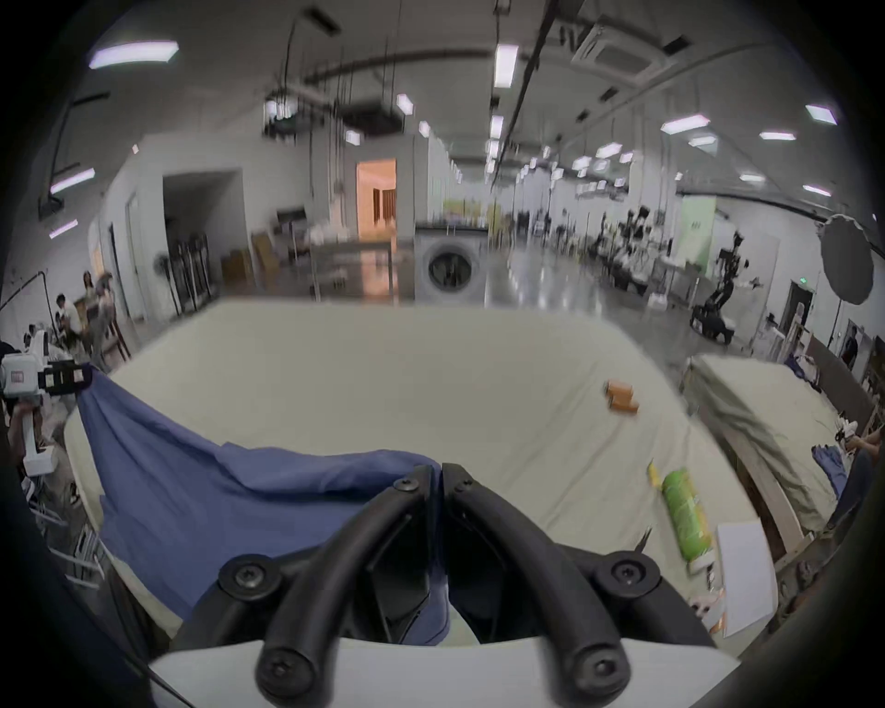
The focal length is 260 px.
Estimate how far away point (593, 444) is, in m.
0.421
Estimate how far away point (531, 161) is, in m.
6.341
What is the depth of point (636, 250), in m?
3.560
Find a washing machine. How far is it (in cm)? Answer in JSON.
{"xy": [450, 254], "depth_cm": 201.6}
